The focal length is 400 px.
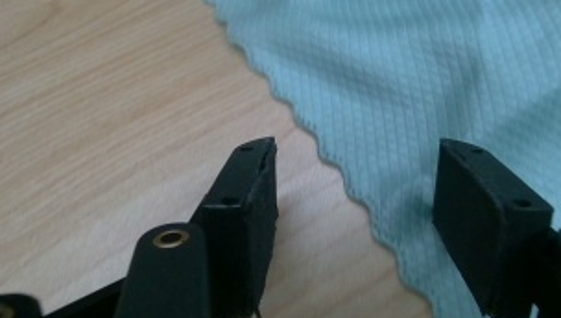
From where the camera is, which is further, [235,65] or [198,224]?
[235,65]

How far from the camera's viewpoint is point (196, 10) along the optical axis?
15.4cm

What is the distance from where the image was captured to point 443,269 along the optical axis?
0.10 metres

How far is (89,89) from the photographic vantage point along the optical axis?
14.1cm

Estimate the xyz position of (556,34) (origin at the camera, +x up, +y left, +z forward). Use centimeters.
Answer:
(4.1, -9.1, 12.3)

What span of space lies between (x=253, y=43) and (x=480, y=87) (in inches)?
3.09

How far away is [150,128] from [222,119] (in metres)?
0.02

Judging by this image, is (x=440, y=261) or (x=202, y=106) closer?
(x=440, y=261)

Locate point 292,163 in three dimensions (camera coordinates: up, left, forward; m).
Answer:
(-0.001, -0.004, 0.120)

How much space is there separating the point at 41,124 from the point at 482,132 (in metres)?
0.14

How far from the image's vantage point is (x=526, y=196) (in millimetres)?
68

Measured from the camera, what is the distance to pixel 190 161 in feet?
0.41

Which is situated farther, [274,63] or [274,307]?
[274,63]

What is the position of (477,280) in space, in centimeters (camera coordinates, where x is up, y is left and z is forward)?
(-2.3, -3.8, 7.4)

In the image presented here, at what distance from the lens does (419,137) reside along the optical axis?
12.0 centimetres

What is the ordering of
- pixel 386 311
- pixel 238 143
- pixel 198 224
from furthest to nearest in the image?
pixel 238 143 → pixel 386 311 → pixel 198 224

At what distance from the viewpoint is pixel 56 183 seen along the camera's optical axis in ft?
0.41

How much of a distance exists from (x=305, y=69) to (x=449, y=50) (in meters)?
0.05

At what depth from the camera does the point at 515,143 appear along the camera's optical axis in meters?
0.12

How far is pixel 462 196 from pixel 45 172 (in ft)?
0.39

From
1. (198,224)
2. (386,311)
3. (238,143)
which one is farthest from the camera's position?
(238,143)

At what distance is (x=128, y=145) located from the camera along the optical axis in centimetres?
12.9

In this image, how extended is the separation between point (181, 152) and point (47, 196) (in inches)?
1.58
